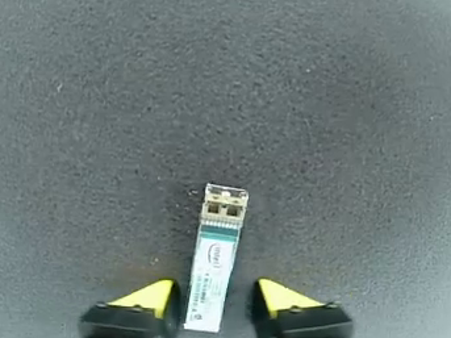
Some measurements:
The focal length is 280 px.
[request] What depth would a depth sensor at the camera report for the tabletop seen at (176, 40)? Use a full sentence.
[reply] The camera is separated from the tabletop seen at (176, 40) by 9.1 cm.
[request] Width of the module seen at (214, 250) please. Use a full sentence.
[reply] The width across the module seen at (214, 250) works out to 1.4 cm.
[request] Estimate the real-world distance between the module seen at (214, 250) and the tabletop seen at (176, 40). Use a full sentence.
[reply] A straight line from the module seen at (214, 250) to the tabletop seen at (176, 40) would be 7.5 cm long.
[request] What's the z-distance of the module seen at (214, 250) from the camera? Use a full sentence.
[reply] Measured from the camera, the module seen at (214, 250) is 8.8 cm away.
